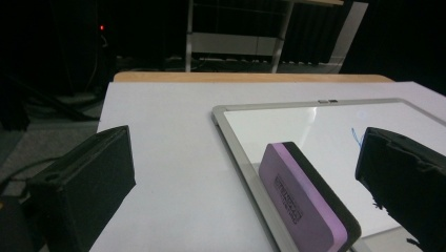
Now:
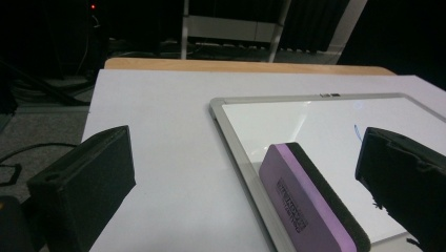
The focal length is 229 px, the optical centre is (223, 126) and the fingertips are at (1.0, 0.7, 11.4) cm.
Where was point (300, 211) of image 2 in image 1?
[296, 203]
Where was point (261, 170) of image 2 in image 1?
[260, 169]
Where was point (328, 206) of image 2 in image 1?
[321, 196]
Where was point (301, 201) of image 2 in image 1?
[296, 193]
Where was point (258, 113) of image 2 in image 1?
[258, 119]
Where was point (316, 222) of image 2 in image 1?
[310, 211]
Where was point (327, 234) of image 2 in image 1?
[320, 221]
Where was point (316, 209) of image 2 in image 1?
[309, 199]
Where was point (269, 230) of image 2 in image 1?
[268, 223]
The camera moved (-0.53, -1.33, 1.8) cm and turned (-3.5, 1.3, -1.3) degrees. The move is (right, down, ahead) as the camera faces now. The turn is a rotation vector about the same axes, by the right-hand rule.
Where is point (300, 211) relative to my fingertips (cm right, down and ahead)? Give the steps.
Same point in image 1: (296, 203)
Lens distortion: small
With the camera's turn undone = (296, 203) rotated by (3.5, -1.3, 1.3) degrees = (287, 189)
Parallax in y = 189 - 211 = -22 px
Pixels from centre = 189 - 126 = 63 px
Depth = (focal length × move down - pixels from centre × move ahead) / parallax = (229 × (-1.33) - 63 × 1.8) / (-22) = (-304.57 - 113.4) / (-22) = -417.97 / (-22) = 19.0 cm
Right of the camera = (x - centre x) × depth / focal length = (300 - 223) × 19.0 / 229 = 6.4 cm
Down from the camera = (y - centre y) × depth / focal length = (211 - 126) × 19.0 / 229 = 7.1 cm
Offset = (right, down, depth) - fingertips = (6.4, 7.1, 19.0) - (1.0, 0.7, 11.4) = (5.4, 6.4, 7.6) cm
Between the fingers? no
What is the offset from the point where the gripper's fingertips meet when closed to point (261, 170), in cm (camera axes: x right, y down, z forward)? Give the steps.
Same point in image 1: (260, 169)
Lens distortion: small
With the camera's turn undone = (260, 169) rotated by (3.5, -1.3, 1.3) degrees = (254, 155)
Parallax in y = 155 - 170 = -15 px
Pixels from centre = 155 - 126 = 29 px
Depth = (focal length × move down - pixels from centre × move ahead) / parallax = (229 × (-1.33) - 29 × 1.8) / (-15) = (-304.57 - 52.2) / (-15) = -356.77 / (-15) = 23.8 cm
Right of the camera = (x - centre x) × depth / focal length = (261 - 223) × 23.8 / 229 = 3.9 cm
Down from the camera = (y - centre y) × depth / focal length = (170 - 126) × 23.8 / 229 = 4.6 cm
Offset = (right, down, depth) - fingertips = (3.9, 4.6, 23.8) - (1.0, 0.7, 11.4) = (2.9, 3.9, 12.4) cm
Between the fingers? no
